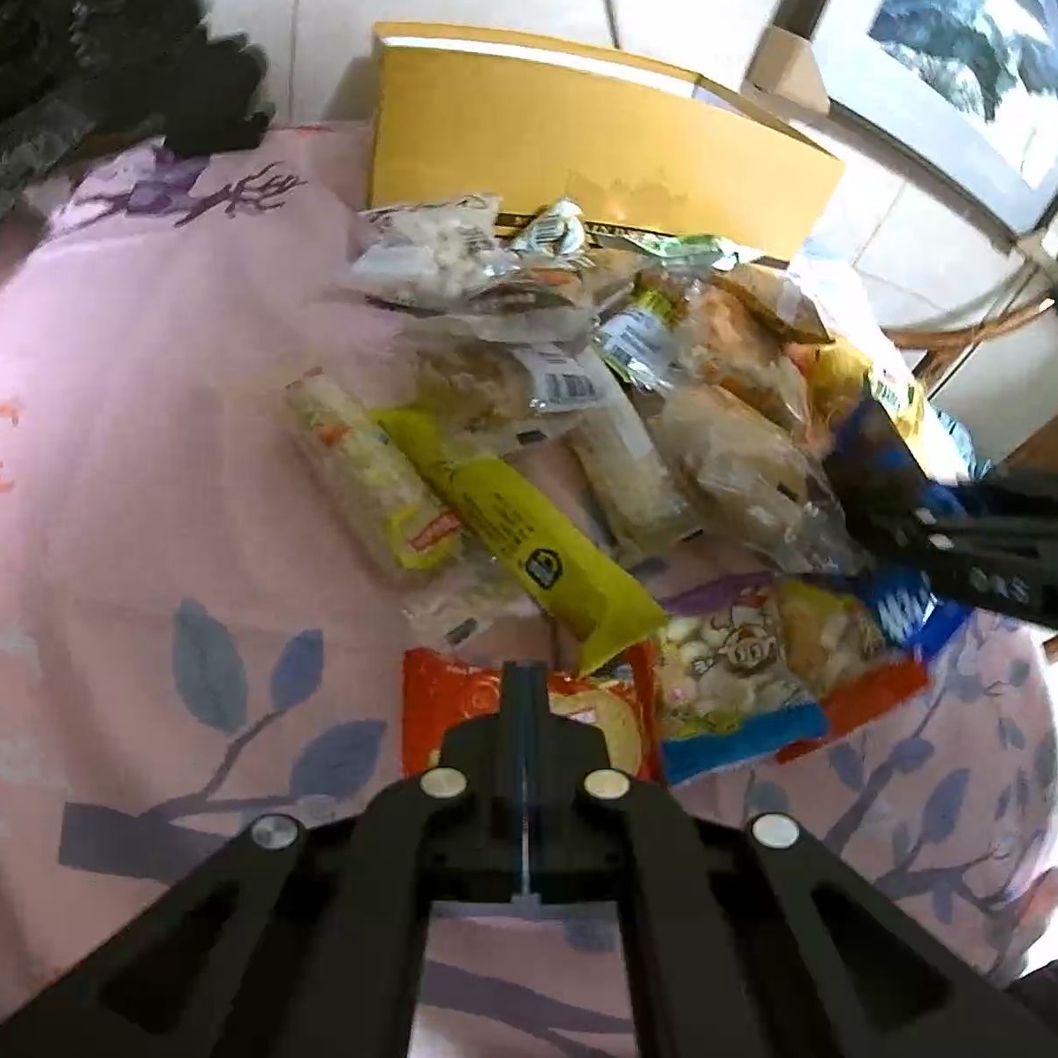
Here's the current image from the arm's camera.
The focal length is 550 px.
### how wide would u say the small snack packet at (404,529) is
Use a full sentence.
The small snack packet at (404,529) is approximately 3 cm in width.

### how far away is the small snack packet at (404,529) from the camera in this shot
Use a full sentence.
The small snack packet at (404,529) is at a depth of 17 cm.

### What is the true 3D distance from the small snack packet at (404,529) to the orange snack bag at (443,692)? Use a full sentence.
The segment joining the small snack packet at (404,529) and the orange snack bag at (443,692) has a length of 5 cm.

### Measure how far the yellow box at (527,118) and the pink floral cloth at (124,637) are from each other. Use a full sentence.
The pink floral cloth at (124,637) lies at a distance from the yellow box at (527,118) of about 31 cm.

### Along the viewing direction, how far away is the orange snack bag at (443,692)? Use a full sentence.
The orange snack bag at (443,692) sits 15 cm from the camera.

